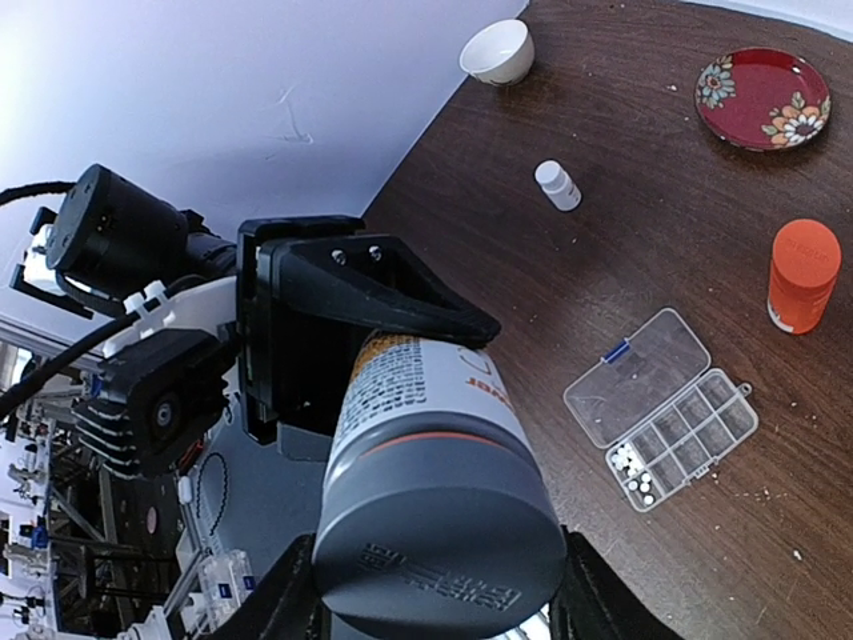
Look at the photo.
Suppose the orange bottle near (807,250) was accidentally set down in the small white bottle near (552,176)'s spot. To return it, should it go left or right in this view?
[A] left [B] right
[B]
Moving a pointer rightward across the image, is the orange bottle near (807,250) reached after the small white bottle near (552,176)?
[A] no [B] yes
[B]
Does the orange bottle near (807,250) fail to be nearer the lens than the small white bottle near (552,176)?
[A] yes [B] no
[B]
